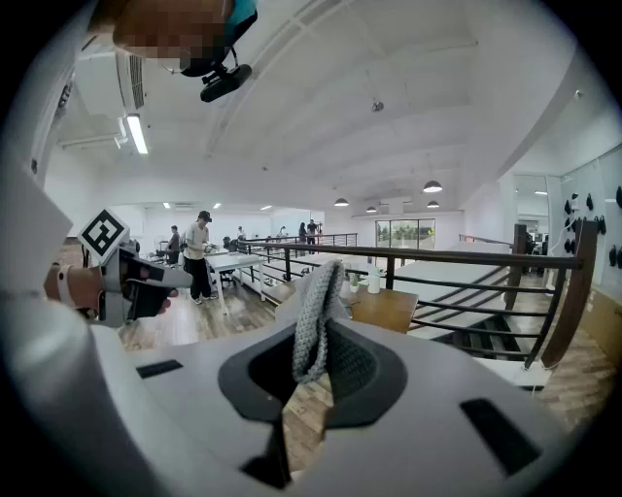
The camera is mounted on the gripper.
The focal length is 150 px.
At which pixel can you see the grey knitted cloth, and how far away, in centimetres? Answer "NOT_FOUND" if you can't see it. (317, 300), 7 centimetres
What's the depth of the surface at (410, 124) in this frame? The camera is separated from the surface at (410, 124) by 239 centimetres.
